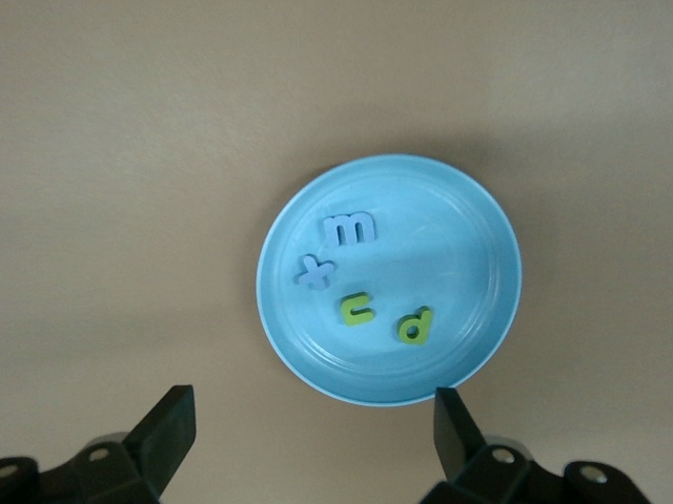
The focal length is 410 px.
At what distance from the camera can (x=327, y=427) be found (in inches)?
14.40

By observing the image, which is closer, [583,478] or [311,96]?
[583,478]

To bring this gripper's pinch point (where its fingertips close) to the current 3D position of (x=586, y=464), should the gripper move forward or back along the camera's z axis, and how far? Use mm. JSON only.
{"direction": "back", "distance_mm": 65}

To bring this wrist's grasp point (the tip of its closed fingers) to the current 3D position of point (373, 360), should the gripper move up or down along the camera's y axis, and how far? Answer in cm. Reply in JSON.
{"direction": "down", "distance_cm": 2.5}

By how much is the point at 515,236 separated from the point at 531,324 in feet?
0.266

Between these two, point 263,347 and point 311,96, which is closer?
point 311,96

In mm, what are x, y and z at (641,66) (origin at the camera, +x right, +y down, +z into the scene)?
(222, -139, 297)

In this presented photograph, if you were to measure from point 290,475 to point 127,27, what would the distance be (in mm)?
388

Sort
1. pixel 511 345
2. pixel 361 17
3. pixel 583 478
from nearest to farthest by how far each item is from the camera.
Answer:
pixel 583 478 < pixel 361 17 < pixel 511 345

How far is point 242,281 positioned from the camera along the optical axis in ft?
1.067

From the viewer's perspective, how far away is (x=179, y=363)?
34.2 cm

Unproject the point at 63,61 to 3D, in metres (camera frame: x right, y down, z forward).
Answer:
(-0.190, -0.135, 0.278)

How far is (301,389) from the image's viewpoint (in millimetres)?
354

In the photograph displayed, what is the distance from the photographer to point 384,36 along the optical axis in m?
0.284

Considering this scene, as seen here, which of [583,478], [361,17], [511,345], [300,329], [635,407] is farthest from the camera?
[635,407]

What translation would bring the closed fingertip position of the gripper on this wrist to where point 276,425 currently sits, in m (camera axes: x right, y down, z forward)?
(-0.047, 0.089, 0.199)

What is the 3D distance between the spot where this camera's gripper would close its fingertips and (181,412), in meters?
0.052

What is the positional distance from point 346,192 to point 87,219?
0.647 feet

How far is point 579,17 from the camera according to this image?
286mm

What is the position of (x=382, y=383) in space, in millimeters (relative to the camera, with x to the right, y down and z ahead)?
(35, 106, 339)

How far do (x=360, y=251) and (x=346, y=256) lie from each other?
1.1cm

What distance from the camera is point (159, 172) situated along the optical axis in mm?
300

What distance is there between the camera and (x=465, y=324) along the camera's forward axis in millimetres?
335

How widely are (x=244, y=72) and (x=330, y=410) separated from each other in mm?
283

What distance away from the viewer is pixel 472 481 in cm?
9.3

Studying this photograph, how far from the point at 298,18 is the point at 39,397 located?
14.59 inches

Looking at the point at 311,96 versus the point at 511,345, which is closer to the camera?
the point at 311,96
